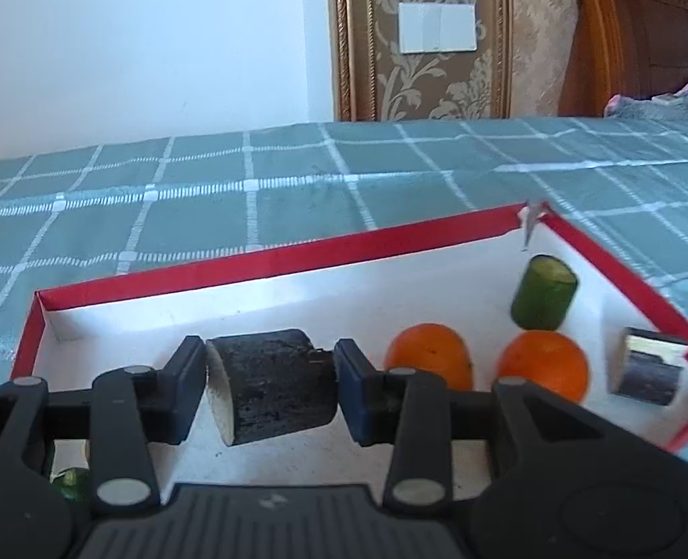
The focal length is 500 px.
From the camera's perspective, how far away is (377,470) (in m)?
0.197

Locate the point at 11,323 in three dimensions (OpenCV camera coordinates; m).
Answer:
(-0.204, 0.033, 0.262)

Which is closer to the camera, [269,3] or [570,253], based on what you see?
[570,253]

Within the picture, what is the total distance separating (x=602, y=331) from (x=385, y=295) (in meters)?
0.133

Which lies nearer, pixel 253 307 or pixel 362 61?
pixel 253 307

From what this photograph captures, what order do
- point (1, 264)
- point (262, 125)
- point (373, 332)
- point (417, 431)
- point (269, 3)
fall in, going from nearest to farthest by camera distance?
1. point (417, 431)
2. point (373, 332)
3. point (1, 264)
4. point (269, 3)
5. point (262, 125)

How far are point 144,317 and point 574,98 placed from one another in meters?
1.130

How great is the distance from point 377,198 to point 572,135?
0.324 meters

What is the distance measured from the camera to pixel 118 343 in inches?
9.94

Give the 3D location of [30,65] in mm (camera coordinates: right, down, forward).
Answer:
(-474, -323, 608)

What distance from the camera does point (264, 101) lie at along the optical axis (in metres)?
0.819

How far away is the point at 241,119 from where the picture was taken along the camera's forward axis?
81.6 centimetres

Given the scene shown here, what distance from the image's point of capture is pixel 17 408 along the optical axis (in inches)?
2.99

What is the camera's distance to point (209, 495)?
6.1cm

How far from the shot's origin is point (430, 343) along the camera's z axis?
0.663ft

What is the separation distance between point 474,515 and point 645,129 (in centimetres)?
77.1

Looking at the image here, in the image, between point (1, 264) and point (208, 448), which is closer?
point (208, 448)

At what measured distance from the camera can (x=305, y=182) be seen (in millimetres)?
441

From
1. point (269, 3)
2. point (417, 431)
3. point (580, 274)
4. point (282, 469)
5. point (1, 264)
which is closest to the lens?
point (417, 431)

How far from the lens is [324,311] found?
0.280m

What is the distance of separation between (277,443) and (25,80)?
0.719 m

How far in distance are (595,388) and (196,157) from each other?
43.2 cm

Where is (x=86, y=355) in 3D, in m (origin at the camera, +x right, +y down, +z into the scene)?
(-0.136, 0.044, 0.243)
